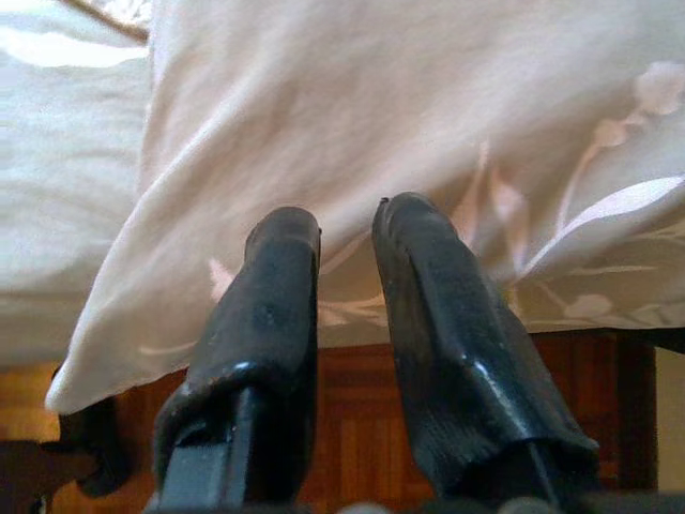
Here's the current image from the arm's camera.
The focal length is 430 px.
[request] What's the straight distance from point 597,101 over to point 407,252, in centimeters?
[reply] 10.1 cm
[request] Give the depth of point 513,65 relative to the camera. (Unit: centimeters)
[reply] 13.2 cm
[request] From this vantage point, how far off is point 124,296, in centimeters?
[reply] 15.3 cm
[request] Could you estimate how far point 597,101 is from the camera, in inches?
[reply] 5.2 in
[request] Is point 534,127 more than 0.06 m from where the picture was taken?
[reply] yes
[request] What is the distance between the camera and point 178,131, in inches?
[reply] 6.1 in
